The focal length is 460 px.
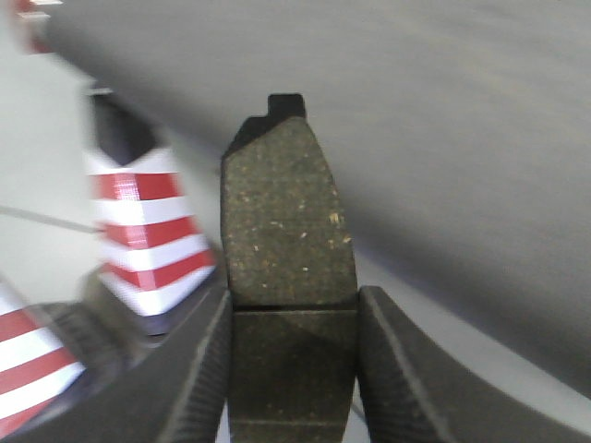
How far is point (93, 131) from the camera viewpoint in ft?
2.638

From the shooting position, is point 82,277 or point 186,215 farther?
point 82,277

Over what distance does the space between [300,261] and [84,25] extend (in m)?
0.691

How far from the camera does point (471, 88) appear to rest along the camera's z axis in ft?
1.941

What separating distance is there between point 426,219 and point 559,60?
38.8 centimetres

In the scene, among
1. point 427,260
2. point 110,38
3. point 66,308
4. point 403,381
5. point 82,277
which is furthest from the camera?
point 82,277

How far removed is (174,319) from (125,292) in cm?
14.0

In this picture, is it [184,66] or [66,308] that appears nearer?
[184,66]

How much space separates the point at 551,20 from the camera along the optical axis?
736mm

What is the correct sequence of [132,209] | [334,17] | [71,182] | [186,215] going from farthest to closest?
[71,182]
[186,215]
[132,209]
[334,17]

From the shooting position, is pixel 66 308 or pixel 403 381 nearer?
pixel 403 381

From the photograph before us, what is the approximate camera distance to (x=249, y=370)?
0.119 meters

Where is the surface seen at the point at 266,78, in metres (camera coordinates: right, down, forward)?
(-0.037, -0.165, 0.589)

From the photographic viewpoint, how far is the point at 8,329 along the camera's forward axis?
78.8 centimetres

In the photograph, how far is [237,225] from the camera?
119 millimetres

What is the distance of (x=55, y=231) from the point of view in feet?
4.591

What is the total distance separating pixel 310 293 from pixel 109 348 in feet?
3.839

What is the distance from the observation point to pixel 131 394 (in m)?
0.076

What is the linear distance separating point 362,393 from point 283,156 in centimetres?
6.3

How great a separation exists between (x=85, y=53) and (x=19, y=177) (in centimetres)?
108.9

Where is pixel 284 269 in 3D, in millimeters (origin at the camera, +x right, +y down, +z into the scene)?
(-3, 16, 118)

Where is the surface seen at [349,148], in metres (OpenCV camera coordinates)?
(0.060, -0.065, 0.505)

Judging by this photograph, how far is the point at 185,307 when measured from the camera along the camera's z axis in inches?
44.38
